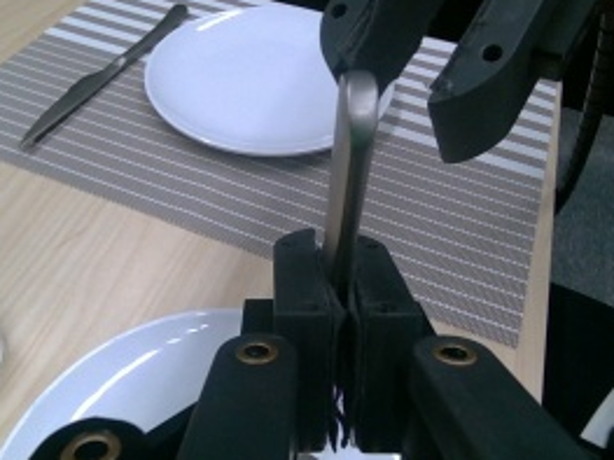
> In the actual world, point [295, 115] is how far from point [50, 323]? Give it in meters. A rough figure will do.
0.23 meters
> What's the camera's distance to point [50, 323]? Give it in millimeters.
283 millimeters
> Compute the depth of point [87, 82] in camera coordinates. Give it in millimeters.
417 millimeters
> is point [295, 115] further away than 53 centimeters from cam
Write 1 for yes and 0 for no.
0
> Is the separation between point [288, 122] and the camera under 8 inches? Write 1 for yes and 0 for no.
0
